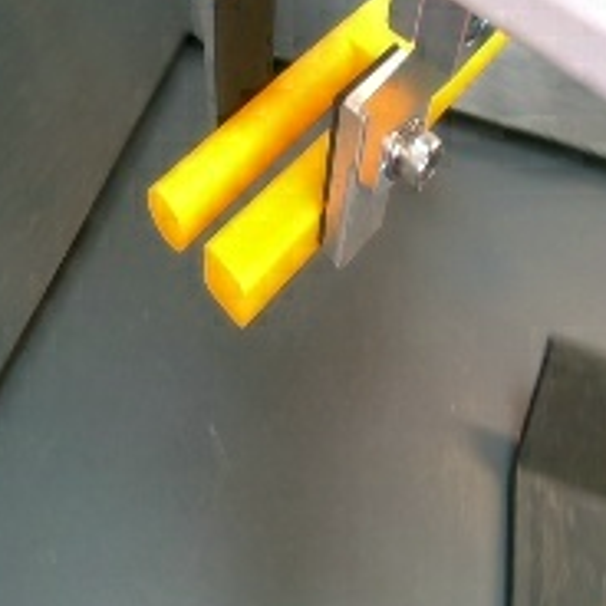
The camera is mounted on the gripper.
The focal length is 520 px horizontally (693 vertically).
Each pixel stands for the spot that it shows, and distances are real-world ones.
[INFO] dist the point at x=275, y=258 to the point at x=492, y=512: 12.8cm
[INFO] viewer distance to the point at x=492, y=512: 20.8cm
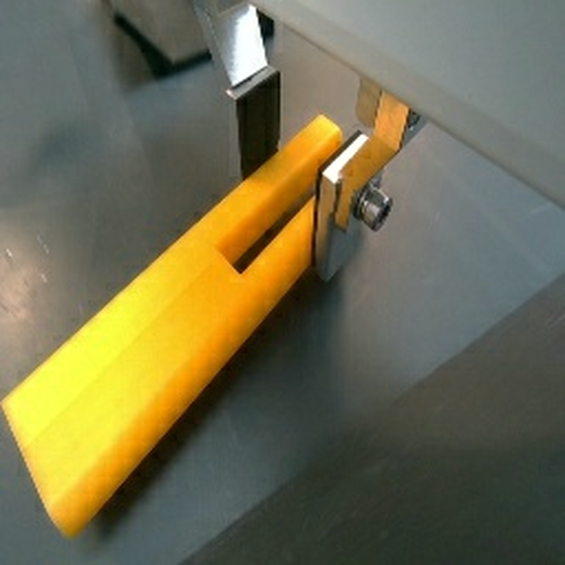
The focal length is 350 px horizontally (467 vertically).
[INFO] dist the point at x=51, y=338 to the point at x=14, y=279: 3.5cm
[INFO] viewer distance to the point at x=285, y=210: 14.9cm
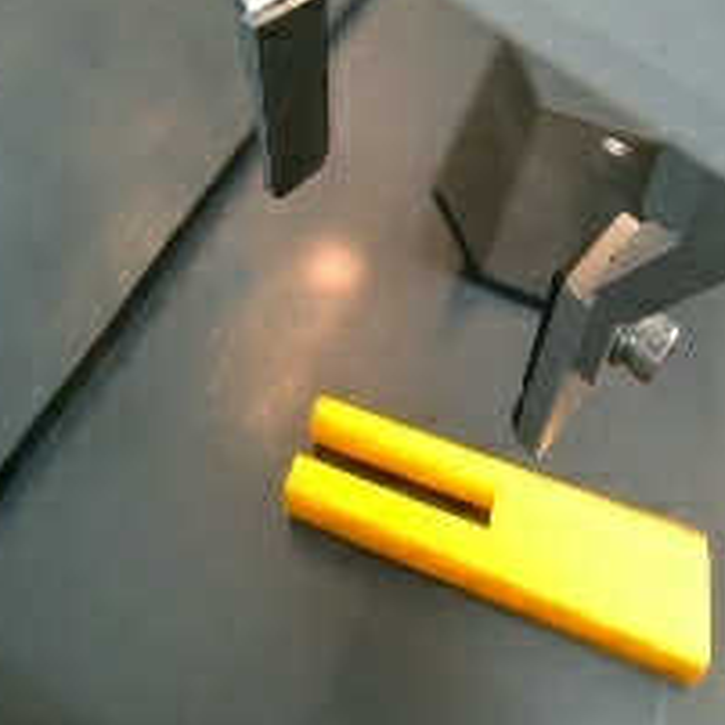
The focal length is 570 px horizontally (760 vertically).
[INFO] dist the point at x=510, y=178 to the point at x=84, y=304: 21.7cm
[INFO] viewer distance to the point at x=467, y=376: 25.3cm
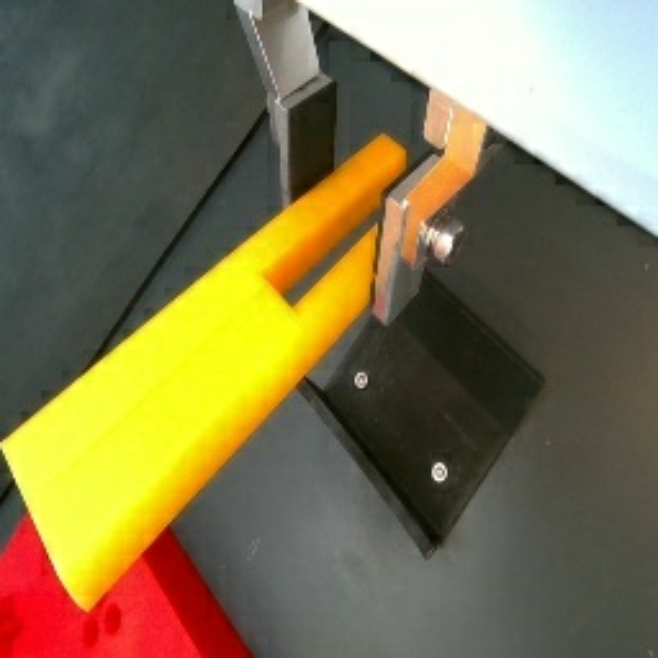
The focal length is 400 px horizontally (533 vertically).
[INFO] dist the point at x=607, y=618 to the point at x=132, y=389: 28.0cm
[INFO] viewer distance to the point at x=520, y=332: 28.9cm
